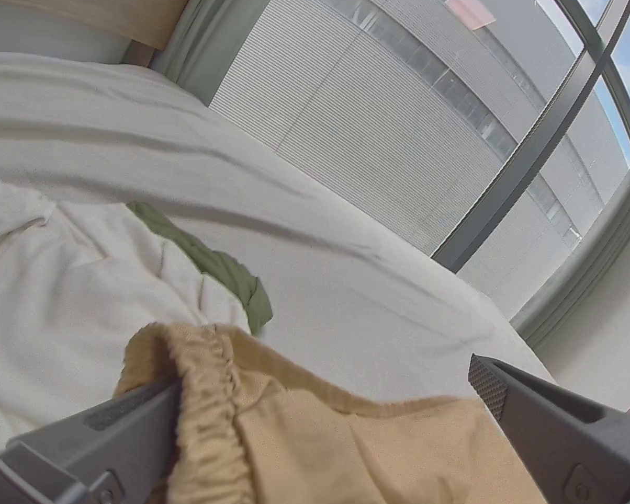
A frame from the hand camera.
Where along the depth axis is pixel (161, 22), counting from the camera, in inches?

25.6in

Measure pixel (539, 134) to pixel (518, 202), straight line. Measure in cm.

37.3cm

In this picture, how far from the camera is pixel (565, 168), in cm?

106.0cm

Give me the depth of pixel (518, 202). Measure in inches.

45.1in

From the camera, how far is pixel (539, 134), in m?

1.024m

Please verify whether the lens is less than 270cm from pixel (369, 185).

Yes

